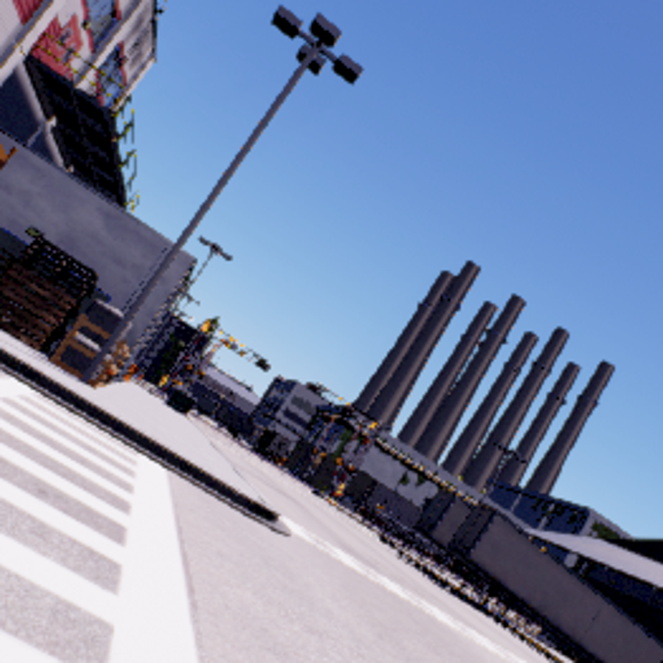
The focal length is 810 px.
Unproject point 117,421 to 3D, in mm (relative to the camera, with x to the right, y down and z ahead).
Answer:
(-3618, 1598, 14270)

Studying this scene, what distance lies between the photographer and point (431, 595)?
25107 mm

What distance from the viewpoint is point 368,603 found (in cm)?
1225

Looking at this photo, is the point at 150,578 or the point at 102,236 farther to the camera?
the point at 102,236

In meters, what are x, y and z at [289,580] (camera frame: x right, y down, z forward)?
(-0.46, 3.00, 9.61)

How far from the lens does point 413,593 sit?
69.2 feet

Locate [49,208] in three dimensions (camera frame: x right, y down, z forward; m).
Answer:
(-8.73, -3.77, 26.47)

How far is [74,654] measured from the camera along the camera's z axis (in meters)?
3.53

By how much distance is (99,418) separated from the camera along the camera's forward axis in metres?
14.2

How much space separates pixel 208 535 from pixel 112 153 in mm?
25936

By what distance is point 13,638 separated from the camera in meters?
3.33

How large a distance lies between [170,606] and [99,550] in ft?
2.29

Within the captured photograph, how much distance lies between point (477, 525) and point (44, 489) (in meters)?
35.7

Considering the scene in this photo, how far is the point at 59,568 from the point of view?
4.65 m

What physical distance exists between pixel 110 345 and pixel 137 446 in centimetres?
525

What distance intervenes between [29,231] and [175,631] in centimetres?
2342

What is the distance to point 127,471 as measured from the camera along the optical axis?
10548mm

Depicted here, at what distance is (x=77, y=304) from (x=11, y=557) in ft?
70.6

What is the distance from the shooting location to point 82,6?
98.3 feet
